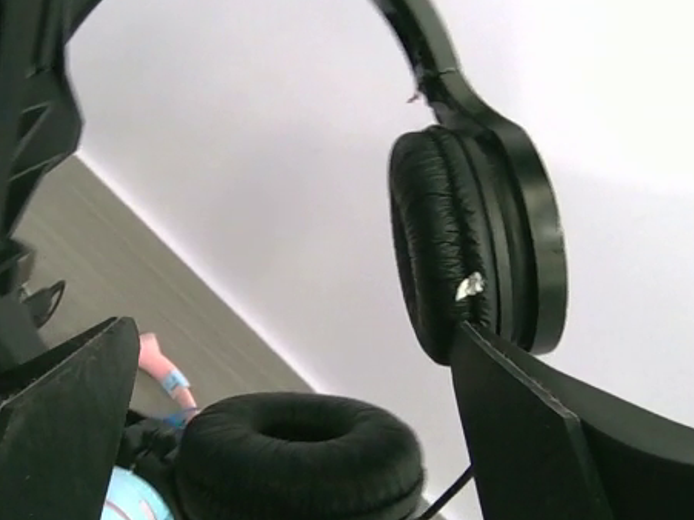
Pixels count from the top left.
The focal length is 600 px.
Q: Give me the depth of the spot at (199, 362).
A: around 69 cm
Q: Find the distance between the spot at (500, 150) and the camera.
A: around 15 cm
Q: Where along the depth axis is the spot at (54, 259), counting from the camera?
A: around 61 cm
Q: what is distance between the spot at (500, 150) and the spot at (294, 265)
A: around 59 cm
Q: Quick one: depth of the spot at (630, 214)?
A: around 60 cm
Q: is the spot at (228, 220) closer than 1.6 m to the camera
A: yes
